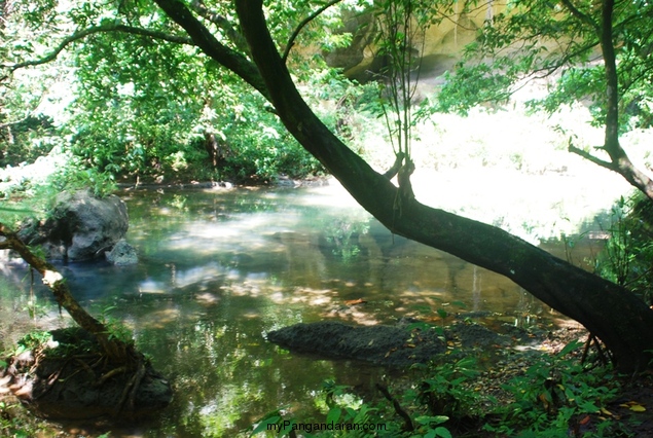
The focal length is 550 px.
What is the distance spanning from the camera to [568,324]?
6.21m

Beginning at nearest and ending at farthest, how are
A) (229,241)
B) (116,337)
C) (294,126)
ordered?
(294,126), (116,337), (229,241)

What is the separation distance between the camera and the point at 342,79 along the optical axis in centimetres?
1845

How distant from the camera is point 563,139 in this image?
19.6 meters

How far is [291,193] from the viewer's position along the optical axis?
1762 centimetres

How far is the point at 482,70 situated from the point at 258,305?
4499 millimetres

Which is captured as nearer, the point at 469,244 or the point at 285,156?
the point at 469,244

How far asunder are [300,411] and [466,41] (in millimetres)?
24661

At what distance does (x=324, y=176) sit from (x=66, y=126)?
9059 mm

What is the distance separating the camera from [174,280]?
27.2ft

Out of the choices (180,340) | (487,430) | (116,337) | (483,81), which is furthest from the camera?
(483,81)

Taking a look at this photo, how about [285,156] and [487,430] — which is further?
[285,156]

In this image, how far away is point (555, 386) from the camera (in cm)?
293

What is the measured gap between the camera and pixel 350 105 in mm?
22719

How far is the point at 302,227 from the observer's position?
12164 millimetres

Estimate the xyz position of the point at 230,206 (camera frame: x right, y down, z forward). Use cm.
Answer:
(-260, -35, 1500)

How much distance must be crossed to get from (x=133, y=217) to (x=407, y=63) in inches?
437

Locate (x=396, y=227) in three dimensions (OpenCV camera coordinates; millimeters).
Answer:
(450, 56, 3557)

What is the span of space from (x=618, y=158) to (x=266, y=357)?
3.59 metres

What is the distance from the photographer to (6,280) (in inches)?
330

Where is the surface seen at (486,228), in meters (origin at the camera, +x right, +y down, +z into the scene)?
(1.04, 0.06, 3.60)

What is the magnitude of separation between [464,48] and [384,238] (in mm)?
4954

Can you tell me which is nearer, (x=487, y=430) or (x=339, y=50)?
(x=487, y=430)
